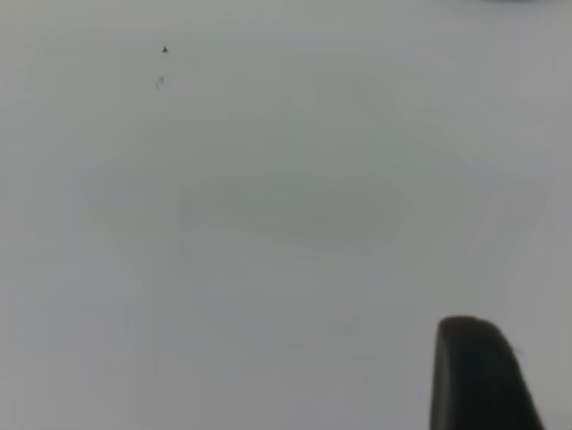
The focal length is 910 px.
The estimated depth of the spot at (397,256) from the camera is 494 millimeters.
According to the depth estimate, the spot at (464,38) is 546 millimeters from the camera.
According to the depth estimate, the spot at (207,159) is 517 millimeters from the camera.
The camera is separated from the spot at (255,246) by 497 millimeters.
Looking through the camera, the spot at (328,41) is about 546 millimeters away.
